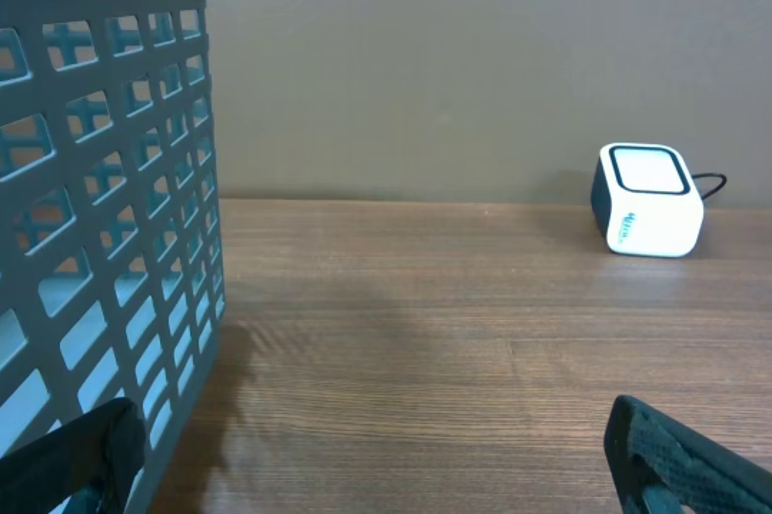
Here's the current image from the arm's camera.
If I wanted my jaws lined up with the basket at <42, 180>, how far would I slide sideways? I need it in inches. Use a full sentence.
The left-right offset of the basket at <42, 180> with respect to the end effector is 3.8 inches left.
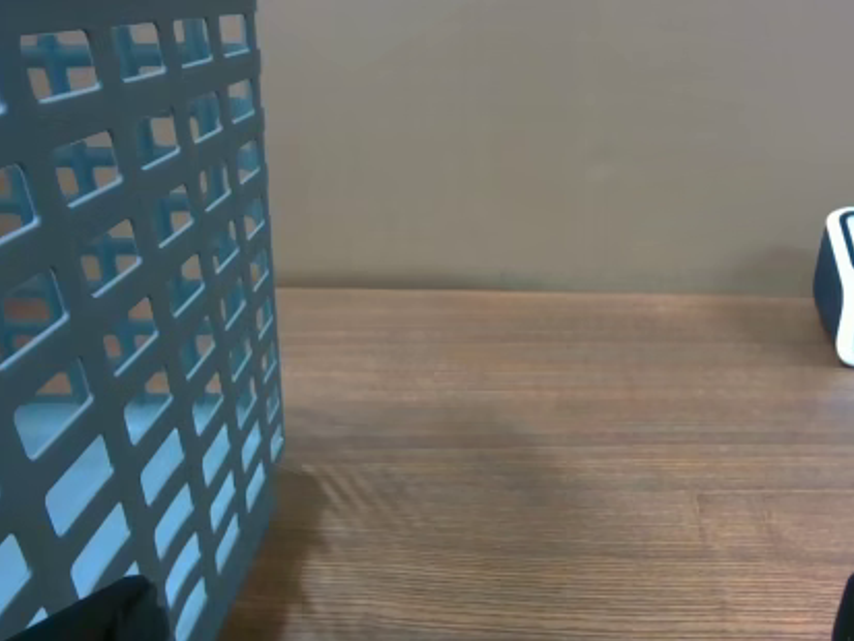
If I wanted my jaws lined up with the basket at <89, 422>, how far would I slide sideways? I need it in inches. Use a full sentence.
The left-right offset of the basket at <89, 422> with respect to the end effector is 4.0 inches left.
